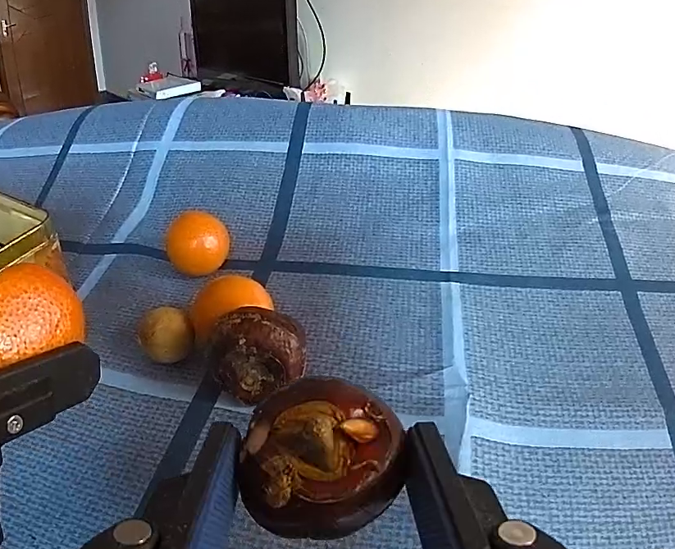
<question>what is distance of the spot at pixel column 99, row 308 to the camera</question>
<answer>Its depth is about 0.255 m.</answer>
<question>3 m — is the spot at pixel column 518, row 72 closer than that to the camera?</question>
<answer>yes</answer>
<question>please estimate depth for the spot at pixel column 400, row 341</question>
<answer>The spot at pixel column 400, row 341 sits about 0.232 m away.</answer>
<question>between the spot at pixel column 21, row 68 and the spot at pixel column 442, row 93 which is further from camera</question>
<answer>The spot at pixel column 21, row 68 lies farther out.</answer>
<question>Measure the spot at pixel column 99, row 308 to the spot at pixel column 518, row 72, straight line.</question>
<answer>Approximately 1.258 m.</answer>
